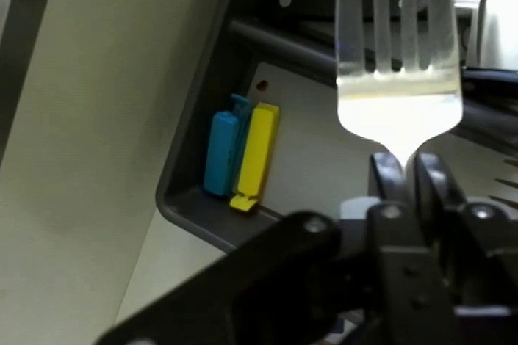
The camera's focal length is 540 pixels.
The blue clip @ (231,120), length end to end? Give it in mm. Return JSON. Answer: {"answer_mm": 60}
Any idea how wide the blue clip @ (231,120) is? Give it in mm. Return JSON. Answer: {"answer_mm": 21}
Straight-line distance, the yellow clip @ (261,136) to the blue clip @ (231,120)? Give it in mm. Return JSON. Answer: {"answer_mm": 23}
From this vantage point, how far off is the yellow clip @ (261,136)? Give it in mm. Return JSON. Answer: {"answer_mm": 314}
closer one? the blue clip @ (231,120) / the silver fork @ (398,103)
Return JSON. Answer: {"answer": "silver fork"}
